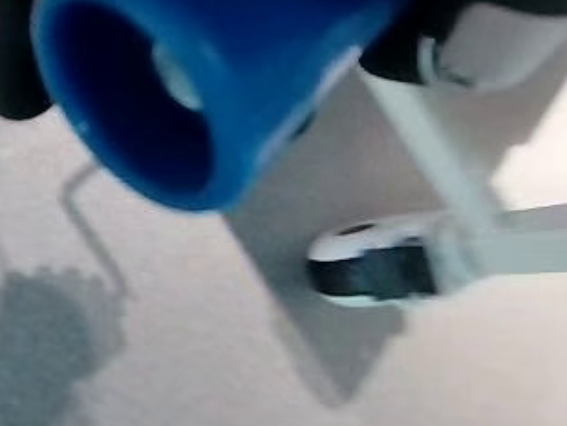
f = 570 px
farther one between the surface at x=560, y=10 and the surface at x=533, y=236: surface at x=533, y=236
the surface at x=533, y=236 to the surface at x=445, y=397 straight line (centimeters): 24.5
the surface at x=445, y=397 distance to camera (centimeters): 64.9
